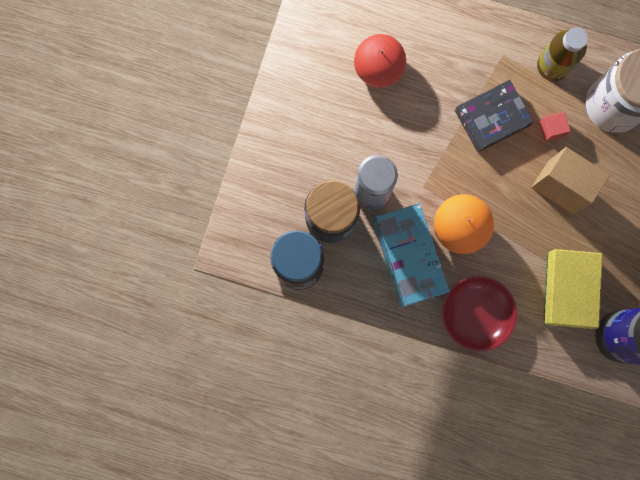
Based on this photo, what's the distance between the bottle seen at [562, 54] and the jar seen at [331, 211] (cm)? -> 39
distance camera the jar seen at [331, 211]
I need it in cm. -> 114
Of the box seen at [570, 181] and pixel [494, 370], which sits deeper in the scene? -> pixel [494, 370]
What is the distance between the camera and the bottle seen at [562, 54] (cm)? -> 118
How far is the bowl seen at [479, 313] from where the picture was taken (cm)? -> 122
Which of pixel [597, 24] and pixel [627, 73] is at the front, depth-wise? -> pixel [627, 73]
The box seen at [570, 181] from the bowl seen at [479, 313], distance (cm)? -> 23
